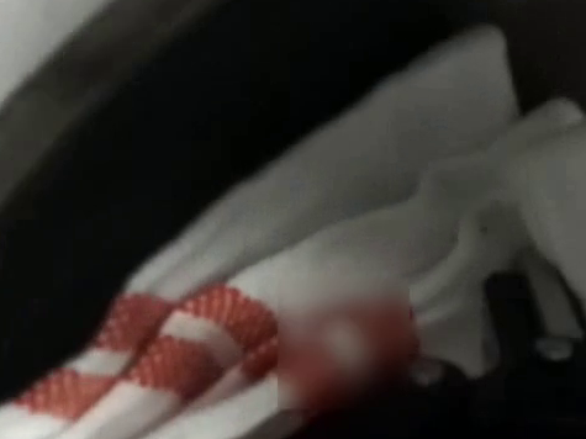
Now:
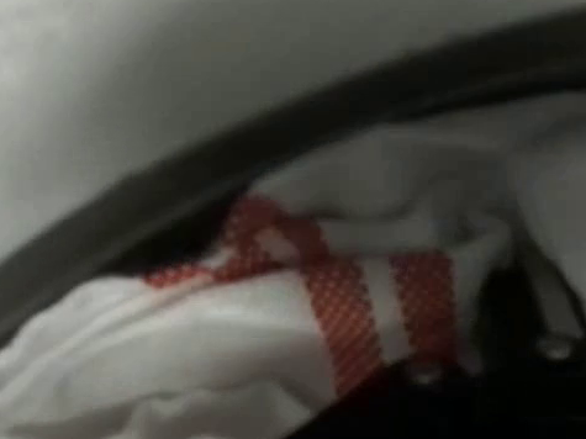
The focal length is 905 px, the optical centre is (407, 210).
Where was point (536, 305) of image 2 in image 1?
on the gripper
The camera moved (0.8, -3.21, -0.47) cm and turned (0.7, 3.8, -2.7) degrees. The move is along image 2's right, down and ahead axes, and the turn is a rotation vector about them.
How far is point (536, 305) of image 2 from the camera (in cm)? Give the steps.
In image 1: it moves with the camera, so can't triangulate
Depth ≈ 15.1 cm
